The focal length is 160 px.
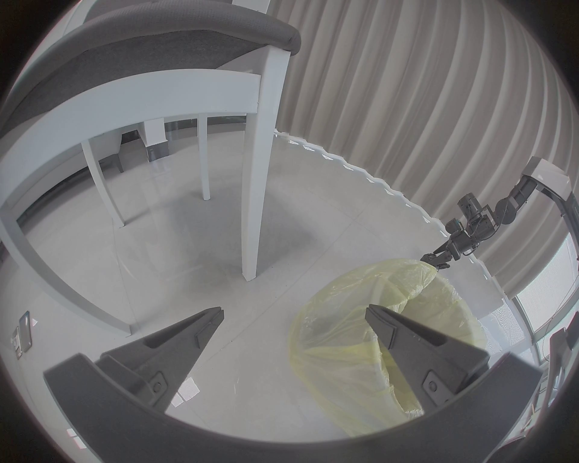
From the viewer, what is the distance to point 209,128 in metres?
1.329

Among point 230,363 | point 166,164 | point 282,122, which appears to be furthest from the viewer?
point 282,122

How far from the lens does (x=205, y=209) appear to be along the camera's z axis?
1.729 ft

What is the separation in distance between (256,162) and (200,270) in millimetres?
330

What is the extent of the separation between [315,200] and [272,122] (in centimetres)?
58.6

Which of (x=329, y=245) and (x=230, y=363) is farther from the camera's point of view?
(x=329, y=245)

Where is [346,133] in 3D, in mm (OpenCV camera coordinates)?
(483, -844, 1146)

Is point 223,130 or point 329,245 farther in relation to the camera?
point 223,130

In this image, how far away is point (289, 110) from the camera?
1322 mm

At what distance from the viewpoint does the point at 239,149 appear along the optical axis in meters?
1.006

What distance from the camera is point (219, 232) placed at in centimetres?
47.0

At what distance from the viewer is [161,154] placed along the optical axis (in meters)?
0.729

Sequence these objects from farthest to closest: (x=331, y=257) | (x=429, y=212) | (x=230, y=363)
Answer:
(x=429, y=212), (x=331, y=257), (x=230, y=363)

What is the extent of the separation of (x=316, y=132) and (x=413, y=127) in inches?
32.29

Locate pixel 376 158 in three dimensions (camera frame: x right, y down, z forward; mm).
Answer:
(695, -601, 1081)

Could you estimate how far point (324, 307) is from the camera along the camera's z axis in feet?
0.530

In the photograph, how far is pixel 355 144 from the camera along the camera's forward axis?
110.2cm

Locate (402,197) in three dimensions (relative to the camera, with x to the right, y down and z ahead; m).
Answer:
(0.905, -0.285, 1.068)

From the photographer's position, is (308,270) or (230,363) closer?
(230,363)

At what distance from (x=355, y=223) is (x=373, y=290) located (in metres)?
0.556

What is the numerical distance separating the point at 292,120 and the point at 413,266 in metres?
1.663

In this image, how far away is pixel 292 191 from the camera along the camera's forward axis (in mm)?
731

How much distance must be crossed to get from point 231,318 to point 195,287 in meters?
0.121
